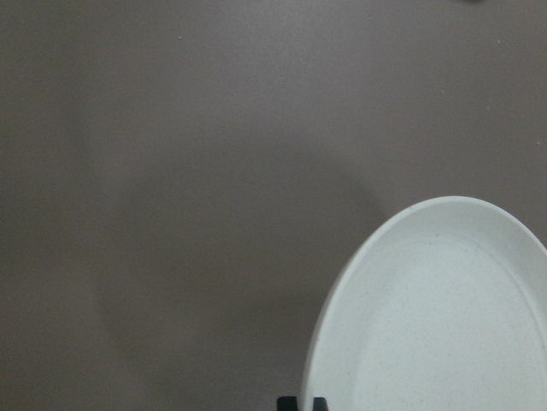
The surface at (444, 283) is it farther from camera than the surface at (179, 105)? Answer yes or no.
No

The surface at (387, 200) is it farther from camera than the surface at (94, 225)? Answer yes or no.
Yes

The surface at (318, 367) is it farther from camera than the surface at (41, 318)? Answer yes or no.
No

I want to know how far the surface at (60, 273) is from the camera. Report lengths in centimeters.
24.3

